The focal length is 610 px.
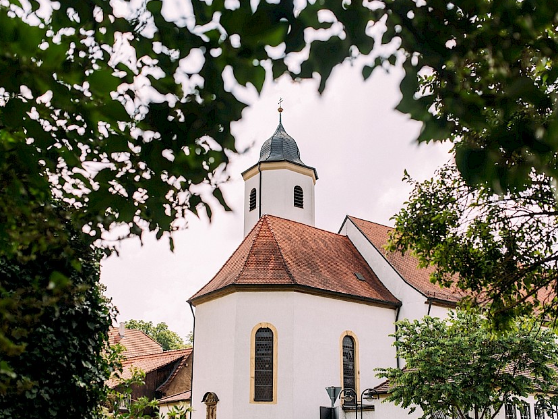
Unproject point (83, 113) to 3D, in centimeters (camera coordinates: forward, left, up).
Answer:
(228, 73, 36)

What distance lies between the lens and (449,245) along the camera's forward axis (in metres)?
10.4

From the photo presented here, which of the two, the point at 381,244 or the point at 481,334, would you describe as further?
the point at 381,244

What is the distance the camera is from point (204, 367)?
76.5ft

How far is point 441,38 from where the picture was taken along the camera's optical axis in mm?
2440

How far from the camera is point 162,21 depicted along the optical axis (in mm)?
2493

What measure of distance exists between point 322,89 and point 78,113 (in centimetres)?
100

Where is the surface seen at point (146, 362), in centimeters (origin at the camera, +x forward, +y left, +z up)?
(3624, 782, -903)

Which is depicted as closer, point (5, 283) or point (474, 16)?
point (474, 16)

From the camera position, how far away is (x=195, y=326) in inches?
975

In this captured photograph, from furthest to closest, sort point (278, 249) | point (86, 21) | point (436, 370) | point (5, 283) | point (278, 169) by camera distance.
point (278, 169) > point (278, 249) > point (436, 370) > point (5, 283) > point (86, 21)

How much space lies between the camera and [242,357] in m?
22.0

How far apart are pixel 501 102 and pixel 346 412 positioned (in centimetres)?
2142

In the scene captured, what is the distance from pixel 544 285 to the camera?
987cm

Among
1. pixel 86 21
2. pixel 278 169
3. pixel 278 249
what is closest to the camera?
pixel 86 21

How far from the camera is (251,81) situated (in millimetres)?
2362

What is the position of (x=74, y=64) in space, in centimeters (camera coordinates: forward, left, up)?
(247, 82, 58)

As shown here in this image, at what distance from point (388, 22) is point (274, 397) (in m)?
20.2

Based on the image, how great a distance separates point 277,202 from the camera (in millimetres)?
32373

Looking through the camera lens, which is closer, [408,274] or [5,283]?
[5,283]

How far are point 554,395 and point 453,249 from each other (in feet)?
27.9

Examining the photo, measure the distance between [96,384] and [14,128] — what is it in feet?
19.2

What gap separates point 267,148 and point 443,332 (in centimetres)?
1979
